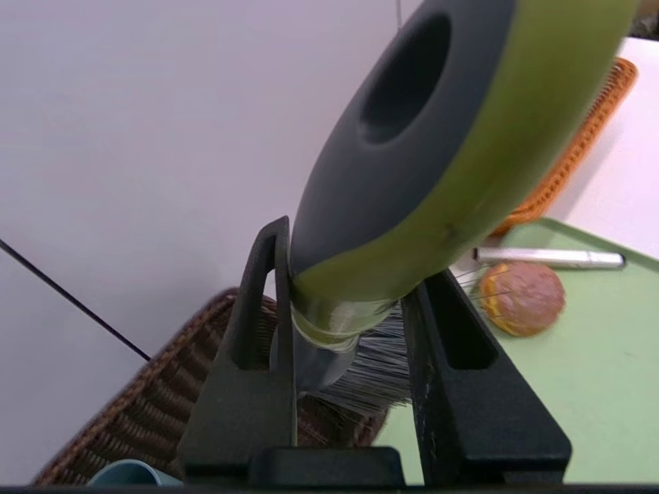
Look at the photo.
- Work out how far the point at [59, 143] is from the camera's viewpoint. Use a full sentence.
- The depth of the point at [59, 143] is 25.9 cm.
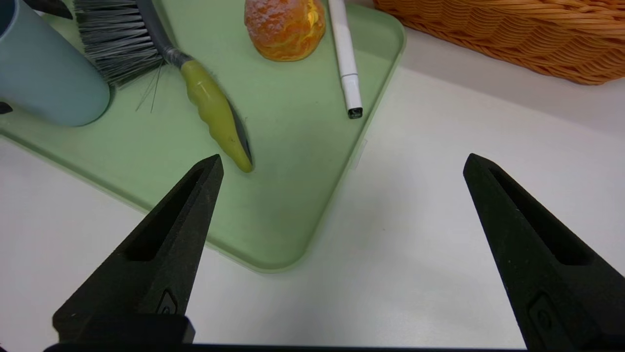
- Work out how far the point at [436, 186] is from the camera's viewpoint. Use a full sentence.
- The depth of the point at [436, 186] is 26.3 cm.
